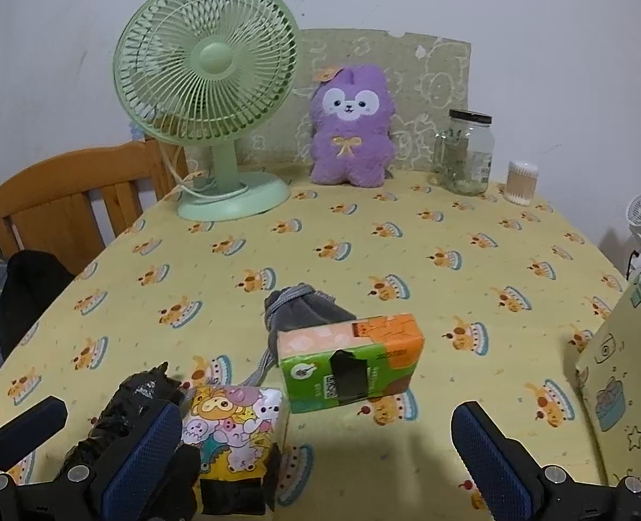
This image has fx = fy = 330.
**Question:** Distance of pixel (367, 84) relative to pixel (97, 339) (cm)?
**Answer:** roughly 51.7 centimetres

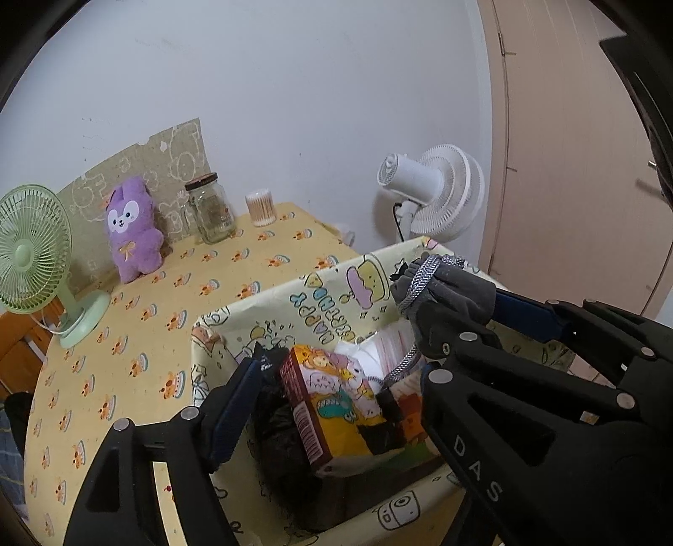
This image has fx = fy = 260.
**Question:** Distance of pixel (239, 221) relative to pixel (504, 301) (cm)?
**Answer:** roughly 59.2 centimetres

